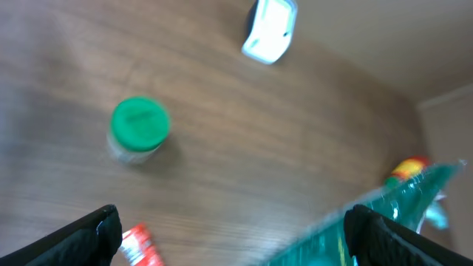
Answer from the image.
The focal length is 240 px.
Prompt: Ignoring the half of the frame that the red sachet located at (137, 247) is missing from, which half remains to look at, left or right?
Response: Left.

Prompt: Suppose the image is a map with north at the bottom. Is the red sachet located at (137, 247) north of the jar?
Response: Yes.

